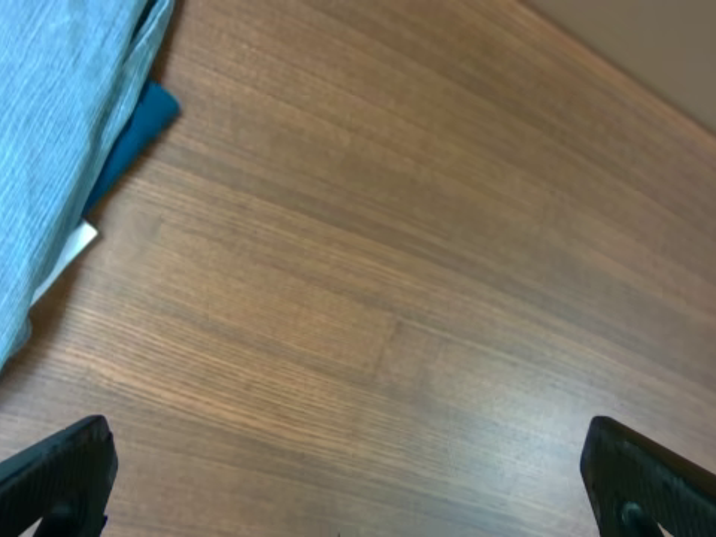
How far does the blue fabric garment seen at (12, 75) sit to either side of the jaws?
17.2 cm to the left
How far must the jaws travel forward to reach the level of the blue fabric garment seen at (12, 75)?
Approx. 18.9 cm
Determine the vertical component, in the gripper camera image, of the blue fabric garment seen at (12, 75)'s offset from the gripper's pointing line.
5.4 cm up
